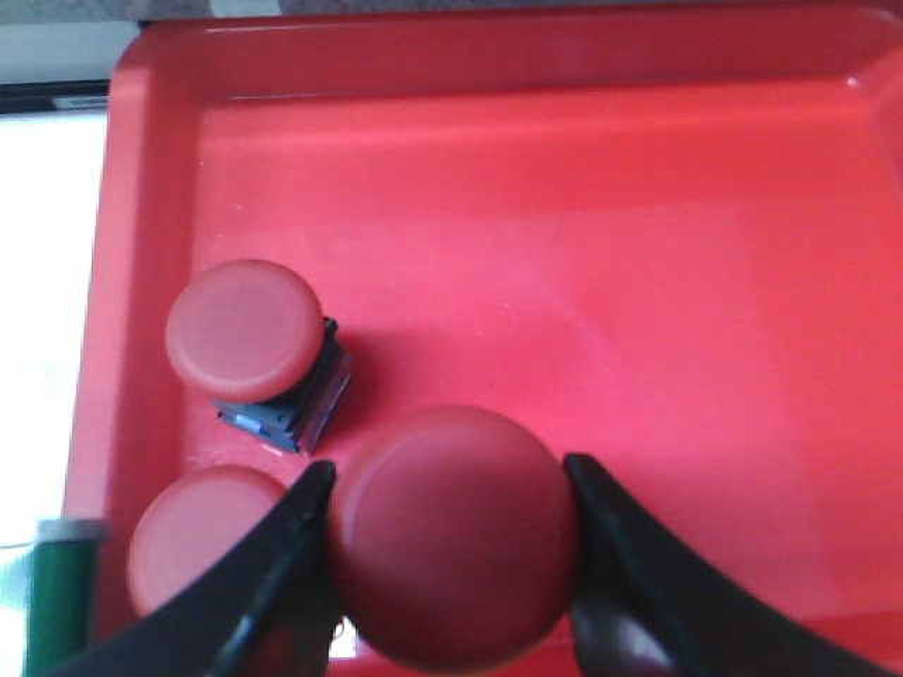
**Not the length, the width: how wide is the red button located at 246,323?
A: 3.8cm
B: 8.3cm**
A

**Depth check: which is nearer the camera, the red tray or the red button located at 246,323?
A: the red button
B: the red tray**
A

